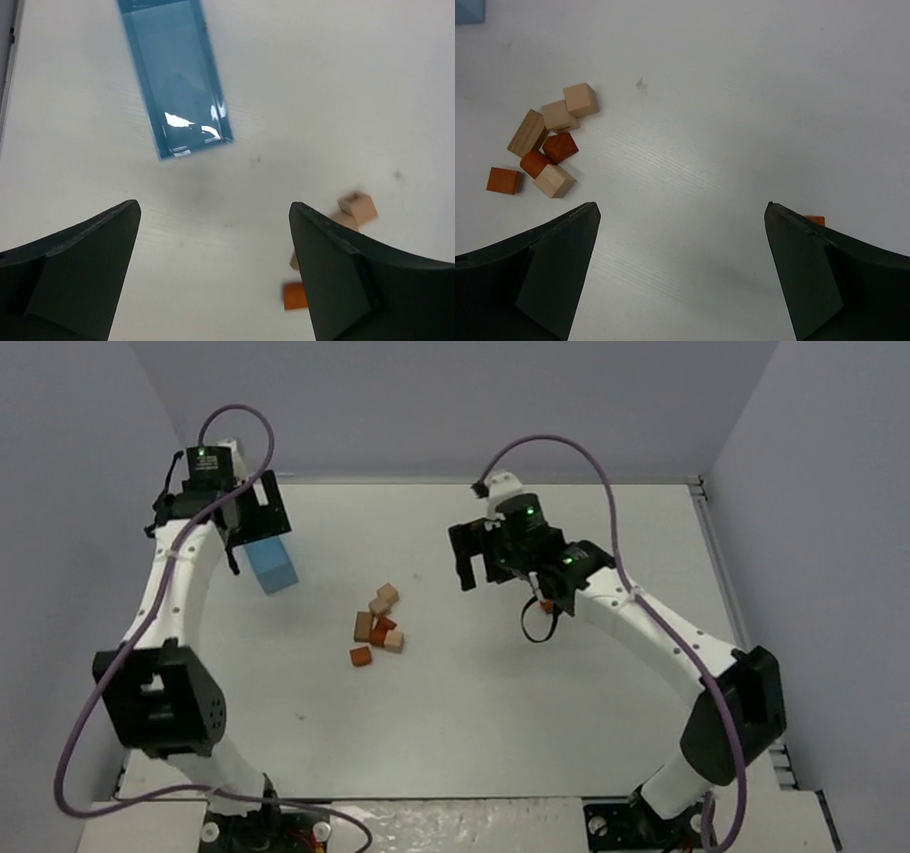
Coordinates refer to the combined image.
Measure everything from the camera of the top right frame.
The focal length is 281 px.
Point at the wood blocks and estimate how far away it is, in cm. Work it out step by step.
Position in the image: (562, 148)
Edge pixels: (546, 154), (572, 138)
Apparent size = √((572 − 546)² + (154 − 138)²) = 31 px
Real size ≈ 3.7 cm
Depth = focal length × real size / apparent size = 281 × 3.7 / 31 = 33.5 cm
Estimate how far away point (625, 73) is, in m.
0.36
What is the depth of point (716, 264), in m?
0.33
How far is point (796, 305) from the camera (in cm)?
10.8
